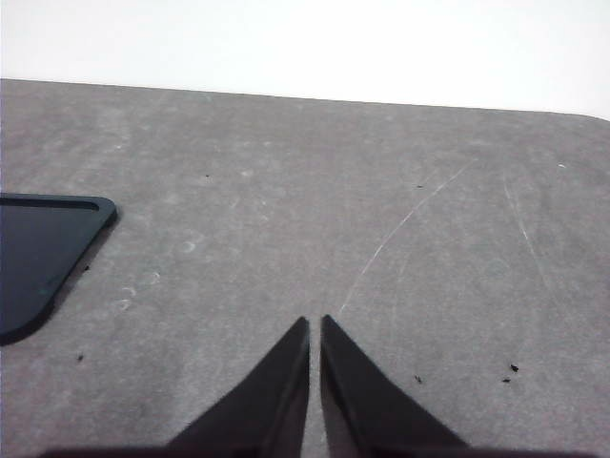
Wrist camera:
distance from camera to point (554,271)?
That's 34.9 cm.
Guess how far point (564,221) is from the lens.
About 41.8 cm from the camera.
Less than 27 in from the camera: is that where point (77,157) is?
Yes.
